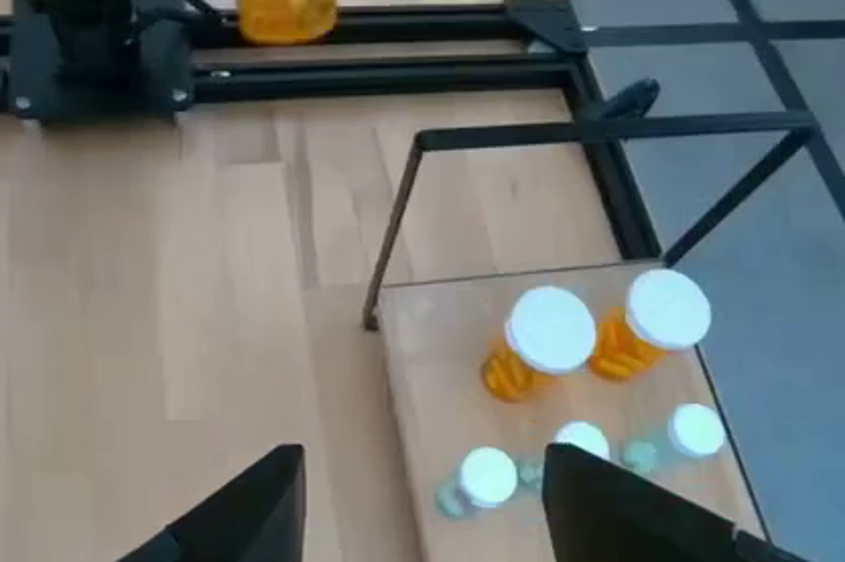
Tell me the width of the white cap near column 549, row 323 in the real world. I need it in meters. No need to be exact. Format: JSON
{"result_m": 0.05}

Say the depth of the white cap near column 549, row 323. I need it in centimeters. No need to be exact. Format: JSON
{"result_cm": 33}

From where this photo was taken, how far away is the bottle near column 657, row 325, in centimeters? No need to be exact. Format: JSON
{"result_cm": 34}

